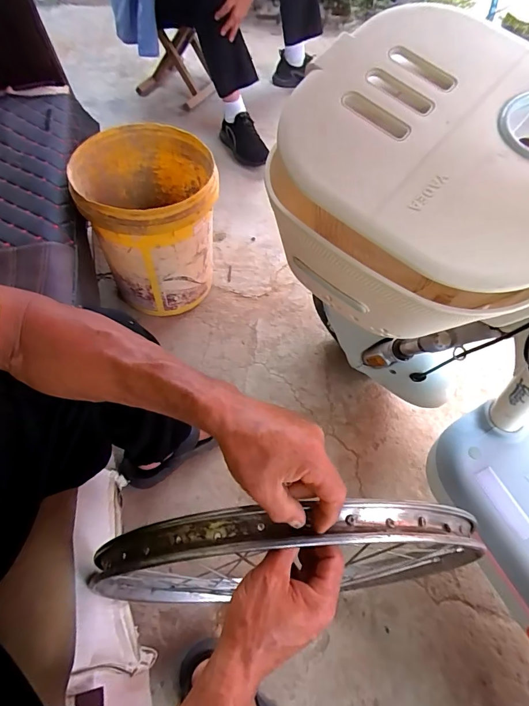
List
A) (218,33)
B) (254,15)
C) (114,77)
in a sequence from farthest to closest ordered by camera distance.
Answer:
1. (254,15)
2. (114,77)
3. (218,33)

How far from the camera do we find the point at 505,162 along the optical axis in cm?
36.4

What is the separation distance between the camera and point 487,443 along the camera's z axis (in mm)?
631

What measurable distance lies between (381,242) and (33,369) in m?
0.340

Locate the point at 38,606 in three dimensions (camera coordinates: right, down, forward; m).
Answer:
(-0.262, 0.294, 0.460)

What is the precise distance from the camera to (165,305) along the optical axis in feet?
3.417

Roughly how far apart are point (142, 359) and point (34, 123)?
916mm

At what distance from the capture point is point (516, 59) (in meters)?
0.396

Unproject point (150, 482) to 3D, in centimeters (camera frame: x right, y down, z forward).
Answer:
(-24.2, 27.3, 83.9)

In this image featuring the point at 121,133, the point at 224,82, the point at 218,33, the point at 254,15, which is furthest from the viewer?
the point at 254,15

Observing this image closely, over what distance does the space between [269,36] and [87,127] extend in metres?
1.397

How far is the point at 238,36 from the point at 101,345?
1.237 metres

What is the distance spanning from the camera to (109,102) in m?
1.597

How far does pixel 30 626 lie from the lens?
1.469 ft

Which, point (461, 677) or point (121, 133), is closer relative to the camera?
point (461, 677)

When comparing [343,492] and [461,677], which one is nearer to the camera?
[343,492]

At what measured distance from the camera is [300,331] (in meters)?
1.099

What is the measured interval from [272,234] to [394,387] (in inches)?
26.43

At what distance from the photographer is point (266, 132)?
156.2cm

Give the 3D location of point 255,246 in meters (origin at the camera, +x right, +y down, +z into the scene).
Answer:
(-0.028, -0.334, 1.239)

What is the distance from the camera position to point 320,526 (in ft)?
1.130

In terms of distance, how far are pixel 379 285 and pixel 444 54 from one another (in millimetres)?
253
